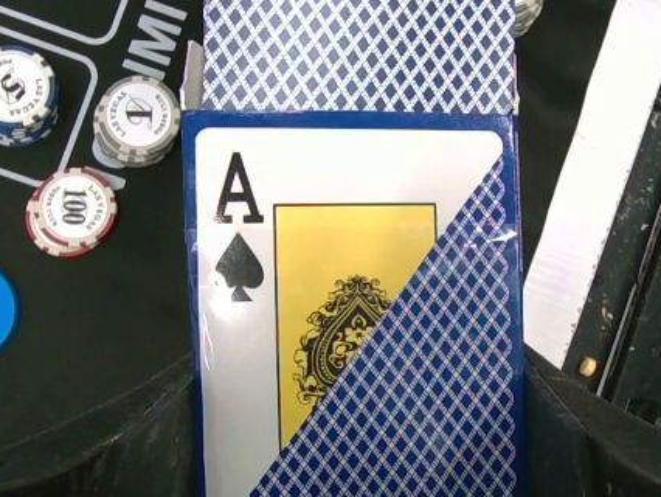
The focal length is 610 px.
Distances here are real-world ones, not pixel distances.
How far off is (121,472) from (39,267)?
268mm

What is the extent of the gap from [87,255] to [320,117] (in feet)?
0.78

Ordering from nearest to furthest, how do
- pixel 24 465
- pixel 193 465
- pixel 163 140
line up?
pixel 24 465 < pixel 193 465 < pixel 163 140

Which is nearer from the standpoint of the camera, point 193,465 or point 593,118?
point 193,465

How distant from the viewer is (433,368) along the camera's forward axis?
4.62 inches

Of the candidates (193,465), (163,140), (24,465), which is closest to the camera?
(24,465)

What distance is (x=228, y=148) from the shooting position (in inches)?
4.76

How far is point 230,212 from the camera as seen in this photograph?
12.0 centimetres

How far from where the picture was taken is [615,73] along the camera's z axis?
32.8 cm

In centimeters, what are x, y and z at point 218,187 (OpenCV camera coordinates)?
(-2.1, -1.2, 12.0)

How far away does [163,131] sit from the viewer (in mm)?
316

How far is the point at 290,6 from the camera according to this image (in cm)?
12.5

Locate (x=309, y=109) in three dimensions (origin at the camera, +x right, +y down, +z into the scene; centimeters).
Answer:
(-0.4, -2.7, 12.2)

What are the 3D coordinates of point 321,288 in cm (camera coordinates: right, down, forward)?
(-0.1, 0.8, 11.9)

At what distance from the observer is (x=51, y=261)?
1.066 ft

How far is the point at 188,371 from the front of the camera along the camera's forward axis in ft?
0.39

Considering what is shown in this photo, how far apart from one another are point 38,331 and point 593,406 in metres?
0.30

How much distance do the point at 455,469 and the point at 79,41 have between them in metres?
0.30

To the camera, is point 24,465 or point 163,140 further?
point 163,140

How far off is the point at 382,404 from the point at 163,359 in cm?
22.7

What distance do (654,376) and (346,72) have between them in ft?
0.93

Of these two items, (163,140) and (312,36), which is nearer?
(312,36)

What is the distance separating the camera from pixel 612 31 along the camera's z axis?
33.0cm
